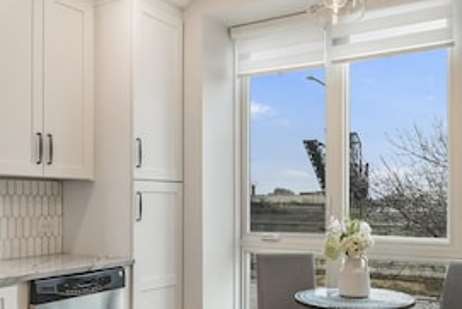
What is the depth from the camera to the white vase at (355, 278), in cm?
294.9
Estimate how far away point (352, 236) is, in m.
2.959
